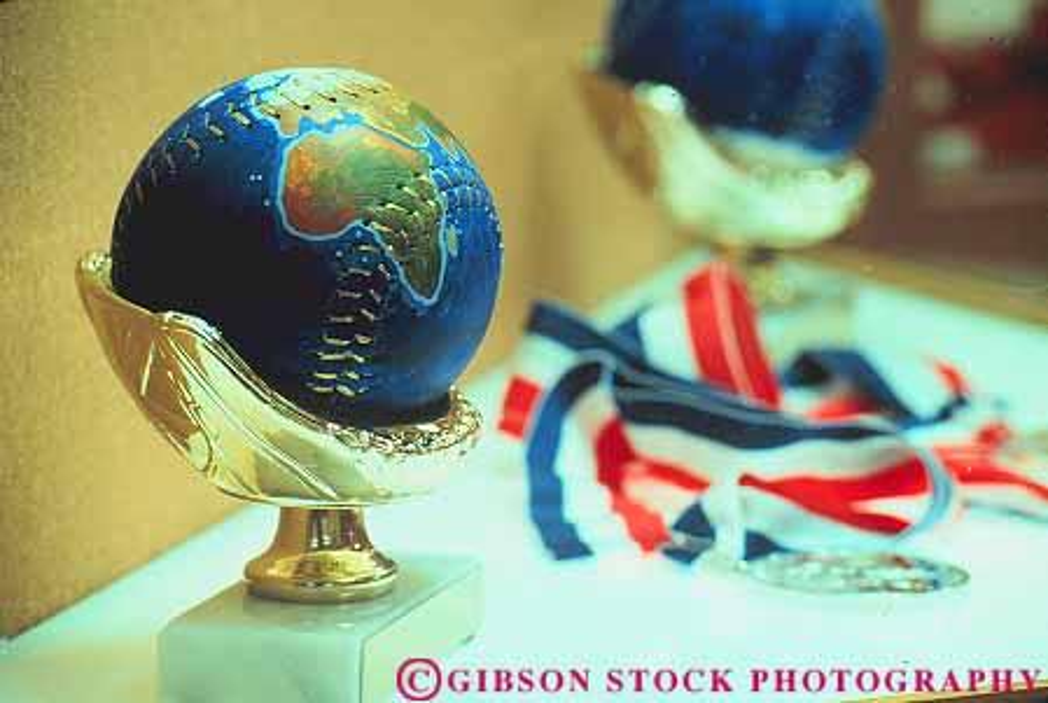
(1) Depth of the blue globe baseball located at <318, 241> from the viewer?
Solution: 0.610 m
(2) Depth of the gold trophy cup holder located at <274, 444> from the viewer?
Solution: 0.618 m
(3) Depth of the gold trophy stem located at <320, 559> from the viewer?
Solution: 0.651 m
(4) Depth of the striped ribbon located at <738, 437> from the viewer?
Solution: 0.821 m
